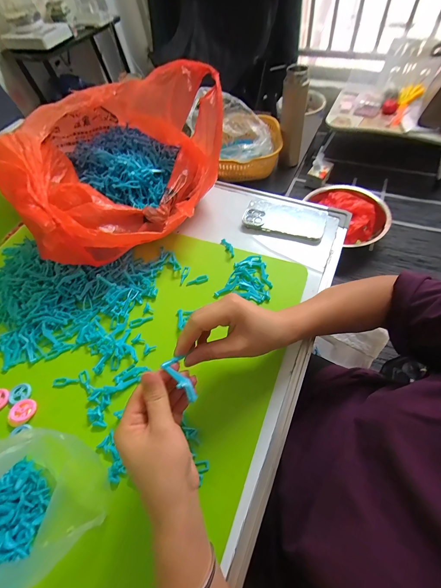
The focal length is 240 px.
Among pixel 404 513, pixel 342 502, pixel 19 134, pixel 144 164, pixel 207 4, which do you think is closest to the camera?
pixel 404 513

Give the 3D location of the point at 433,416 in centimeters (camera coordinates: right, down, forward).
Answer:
(19.9, 11.6, 19.7)

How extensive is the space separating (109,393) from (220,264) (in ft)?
0.896

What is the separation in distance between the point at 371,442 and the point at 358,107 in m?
1.379

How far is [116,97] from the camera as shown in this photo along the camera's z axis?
496mm

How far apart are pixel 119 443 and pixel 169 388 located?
2.84 inches

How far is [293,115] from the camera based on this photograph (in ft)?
2.086

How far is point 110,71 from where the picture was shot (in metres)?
1.500

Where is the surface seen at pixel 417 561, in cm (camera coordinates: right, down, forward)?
(14.7, 20.2, 14.8)

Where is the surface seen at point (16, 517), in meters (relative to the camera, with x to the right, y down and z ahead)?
(-0.226, 0.254, 0.268)

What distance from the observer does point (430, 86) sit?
117.8 cm

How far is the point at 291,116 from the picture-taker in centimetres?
63.6

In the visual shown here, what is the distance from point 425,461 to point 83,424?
400 mm

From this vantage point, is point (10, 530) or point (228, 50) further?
point (228, 50)

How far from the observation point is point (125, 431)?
22.4cm

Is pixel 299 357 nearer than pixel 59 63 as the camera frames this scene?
Yes

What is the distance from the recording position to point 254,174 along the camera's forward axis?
2.273 ft

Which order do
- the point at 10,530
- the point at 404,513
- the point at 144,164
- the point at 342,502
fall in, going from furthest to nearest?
the point at 144,164
the point at 10,530
the point at 342,502
the point at 404,513

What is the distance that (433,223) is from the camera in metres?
1.000

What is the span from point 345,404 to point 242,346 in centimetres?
20.0

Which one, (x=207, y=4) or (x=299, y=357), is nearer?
(x=299, y=357)

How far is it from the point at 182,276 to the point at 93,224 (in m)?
0.155

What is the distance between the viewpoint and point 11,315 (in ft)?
1.376
